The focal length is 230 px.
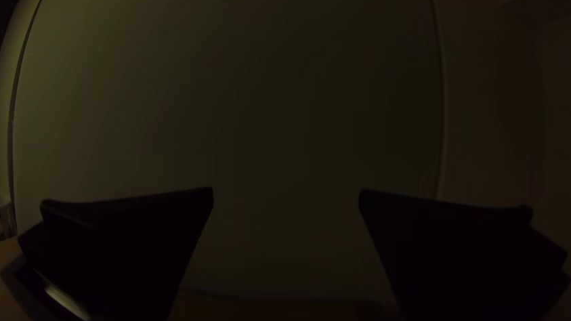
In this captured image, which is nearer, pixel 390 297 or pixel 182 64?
pixel 182 64

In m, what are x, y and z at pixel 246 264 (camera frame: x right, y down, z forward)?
(-0.106, 0.288, 0.589)

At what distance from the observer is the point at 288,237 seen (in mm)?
593

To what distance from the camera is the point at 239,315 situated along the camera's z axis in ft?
1.612

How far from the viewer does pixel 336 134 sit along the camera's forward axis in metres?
0.583

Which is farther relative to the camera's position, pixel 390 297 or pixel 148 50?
pixel 390 297

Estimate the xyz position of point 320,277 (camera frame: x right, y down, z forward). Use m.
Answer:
(0.099, 0.341, 0.606)

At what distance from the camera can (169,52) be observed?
529 millimetres

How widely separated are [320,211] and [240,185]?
0.704ft

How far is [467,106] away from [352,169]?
464 millimetres

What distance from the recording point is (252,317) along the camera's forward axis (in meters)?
0.490

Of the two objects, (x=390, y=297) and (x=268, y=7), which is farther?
(x=390, y=297)

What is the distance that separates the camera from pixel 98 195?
1.793 feet

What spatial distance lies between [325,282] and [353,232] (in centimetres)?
17.3

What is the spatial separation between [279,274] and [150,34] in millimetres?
779

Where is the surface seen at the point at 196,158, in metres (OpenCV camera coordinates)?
(-0.225, -0.001, 0.563)

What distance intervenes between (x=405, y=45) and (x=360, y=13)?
16.5cm

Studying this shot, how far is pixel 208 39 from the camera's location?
0.535 m

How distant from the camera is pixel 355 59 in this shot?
0.563 meters

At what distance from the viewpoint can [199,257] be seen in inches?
22.77

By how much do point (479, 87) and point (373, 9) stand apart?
47.4 centimetres
